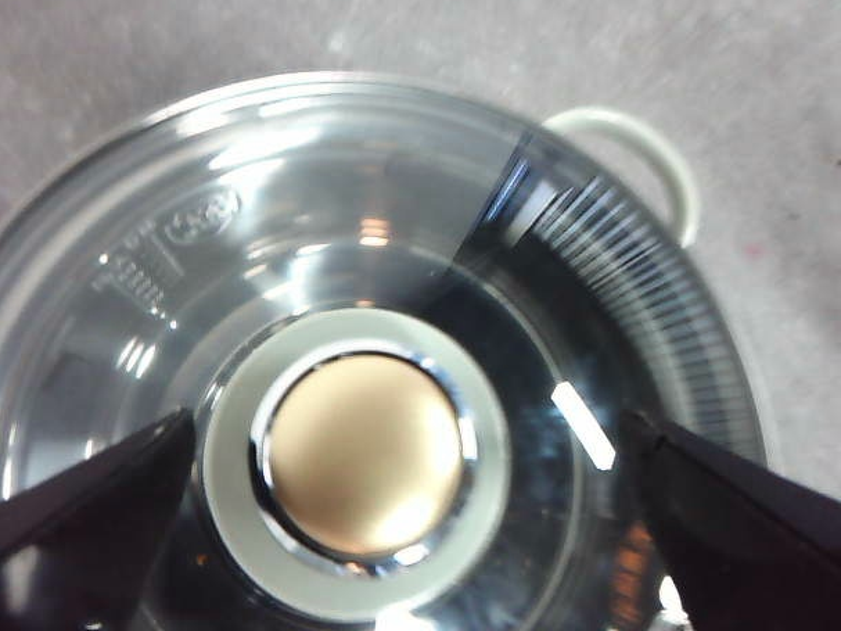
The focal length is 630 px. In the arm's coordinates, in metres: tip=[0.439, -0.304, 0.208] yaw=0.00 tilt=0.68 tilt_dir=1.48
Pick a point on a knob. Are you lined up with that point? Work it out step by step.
Knob: at (356, 458)
Where the gripper would land if lowered vertically: (407, 426)
Offset right in the image ~ -0.011 m
Offset up in the image ~ -0.006 m
Image right, in the arm's axes = (cos(yaw), sin(yaw)) = (cos(0.00), sin(0.00)) = (1.000, 0.000)
Image up, in the arm's axes = (-sin(yaw), cos(yaw)) = (0.000, 1.000)
Move = offset right * image right + offset up * image up = -0.011 * (1.000, 0.000) + (-0.006) * (0.000, 1.000) = (-0.011, -0.006) m
Goal = tip + move = (0.439, -0.304) + (-0.011, -0.006) = (0.428, -0.310) m
Length of the move = sqrt((-0.011)**2 + (-0.006)**2) = 0.013 m
Lined up (within 0.02 m)? 0.013 < 0.02, so yes
